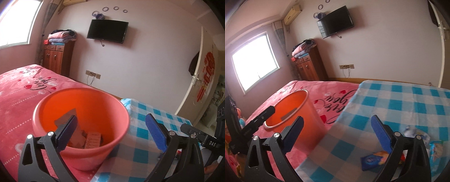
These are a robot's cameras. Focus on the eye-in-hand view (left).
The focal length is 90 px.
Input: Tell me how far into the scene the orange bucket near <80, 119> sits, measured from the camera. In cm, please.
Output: Around 27.4 cm.
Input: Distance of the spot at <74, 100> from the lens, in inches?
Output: Around 9.9 in.
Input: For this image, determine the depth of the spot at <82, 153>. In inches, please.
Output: Around 3.5 in.
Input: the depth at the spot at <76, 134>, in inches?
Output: Around 8.9 in.
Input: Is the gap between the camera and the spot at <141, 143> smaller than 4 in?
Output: No.
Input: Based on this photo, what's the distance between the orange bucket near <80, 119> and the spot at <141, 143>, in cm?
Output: Around 24.1 cm.
